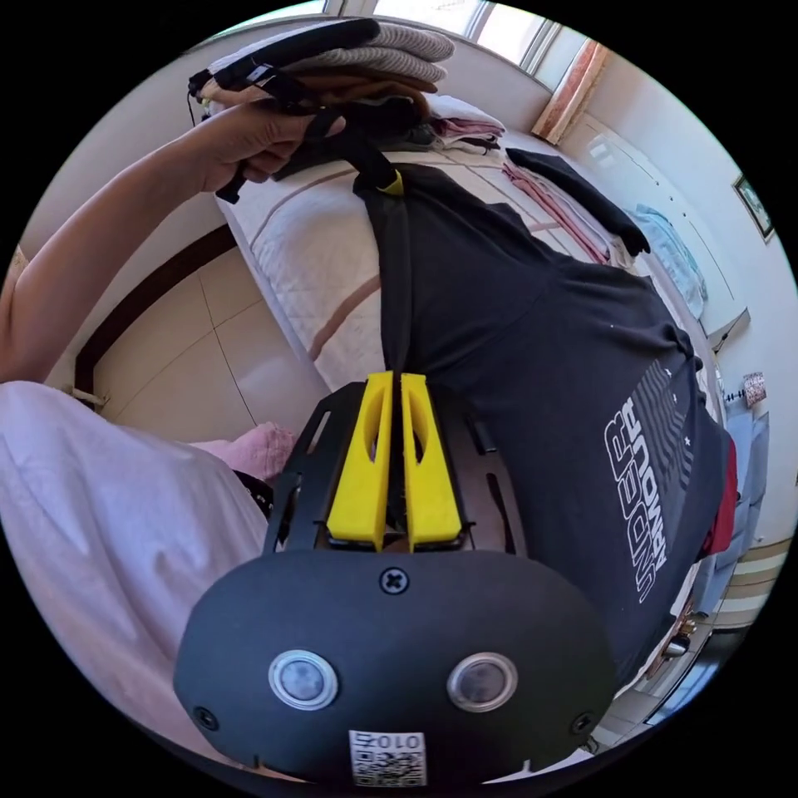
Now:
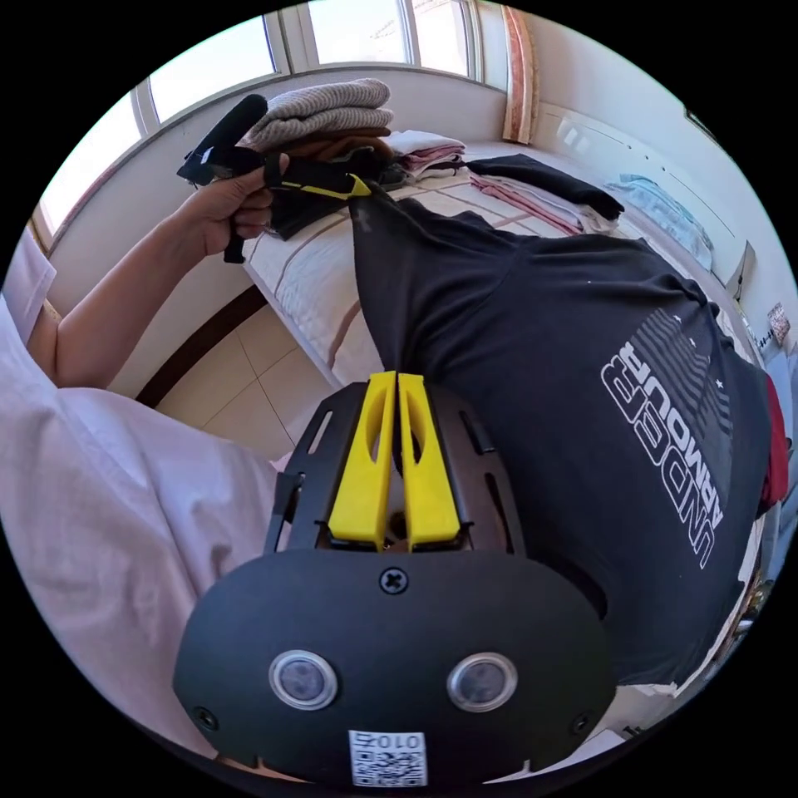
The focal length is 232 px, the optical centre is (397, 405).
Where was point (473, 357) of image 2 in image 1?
[495, 394]
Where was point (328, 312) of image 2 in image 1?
[320, 288]
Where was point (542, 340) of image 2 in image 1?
[562, 385]
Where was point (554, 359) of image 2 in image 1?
[569, 409]
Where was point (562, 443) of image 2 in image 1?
[557, 496]
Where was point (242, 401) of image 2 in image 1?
[195, 354]
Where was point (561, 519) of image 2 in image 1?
[540, 561]
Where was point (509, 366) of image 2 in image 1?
[529, 411]
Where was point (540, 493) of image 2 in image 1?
[529, 539]
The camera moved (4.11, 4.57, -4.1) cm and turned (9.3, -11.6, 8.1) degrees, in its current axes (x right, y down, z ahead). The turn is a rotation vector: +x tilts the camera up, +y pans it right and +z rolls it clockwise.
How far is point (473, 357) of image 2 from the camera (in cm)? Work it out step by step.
In image 1: (495, 394)
Lens distortion: small
Without the rotation = (495, 394) rotated by (-9.3, 11.6, -8.1) degrees = (556, 414)
Shift in x = 556 - 473 = 83 px
Pixels from centre = 556 - 397 = 159 px
Depth = (focal length × move right - pixels from centre × move ahead) / shift = (232 × 4.11 - 159 × (-4.1)) / 83 = (953.52 - (-651.9)) / 83 = 1605.42 / 83 = 19.3 cm
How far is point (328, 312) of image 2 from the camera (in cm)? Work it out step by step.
In image 1: (320, 288)
Lens distortion: too large to triangulate
Depth ≈ 25.9 cm
